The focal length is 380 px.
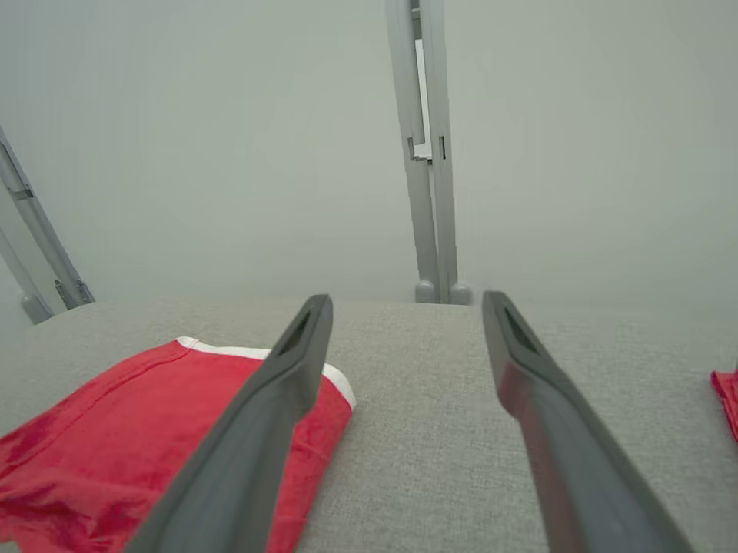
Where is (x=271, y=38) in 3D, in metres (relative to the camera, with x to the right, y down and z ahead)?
(-0.155, -0.384, 0.611)

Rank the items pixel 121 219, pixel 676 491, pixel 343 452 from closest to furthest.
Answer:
pixel 676 491, pixel 343 452, pixel 121 219

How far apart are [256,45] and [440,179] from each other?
37.3 centimetres

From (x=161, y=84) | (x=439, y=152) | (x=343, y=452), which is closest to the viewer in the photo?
(x=343, y=452)

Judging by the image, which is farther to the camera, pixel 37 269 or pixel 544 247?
pixel 37 269

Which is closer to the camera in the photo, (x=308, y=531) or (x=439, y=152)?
(x=308, y=531)

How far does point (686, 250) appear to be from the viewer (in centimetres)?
52.6

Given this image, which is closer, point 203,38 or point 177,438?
point 177,438

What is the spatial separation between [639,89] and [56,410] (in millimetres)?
664

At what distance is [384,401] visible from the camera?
11.22 inches

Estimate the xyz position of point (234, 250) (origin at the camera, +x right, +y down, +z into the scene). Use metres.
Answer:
(-0.293, -0.058, 0.852)

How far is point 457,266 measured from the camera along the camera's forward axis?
67.9cm

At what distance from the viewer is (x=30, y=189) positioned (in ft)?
3.248

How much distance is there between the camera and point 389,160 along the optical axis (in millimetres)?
639

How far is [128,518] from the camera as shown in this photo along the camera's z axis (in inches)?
7.10

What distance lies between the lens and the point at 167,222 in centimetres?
88.1

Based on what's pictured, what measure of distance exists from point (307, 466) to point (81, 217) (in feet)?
3.435

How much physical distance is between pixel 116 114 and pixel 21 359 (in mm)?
548

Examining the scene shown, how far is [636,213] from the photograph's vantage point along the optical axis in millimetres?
529

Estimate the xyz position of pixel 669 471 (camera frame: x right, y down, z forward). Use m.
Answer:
(0.170, 0.110, 0.199)

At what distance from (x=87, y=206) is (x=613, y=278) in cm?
115.0

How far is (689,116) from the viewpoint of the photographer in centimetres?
45.3

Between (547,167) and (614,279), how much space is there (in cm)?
21.6
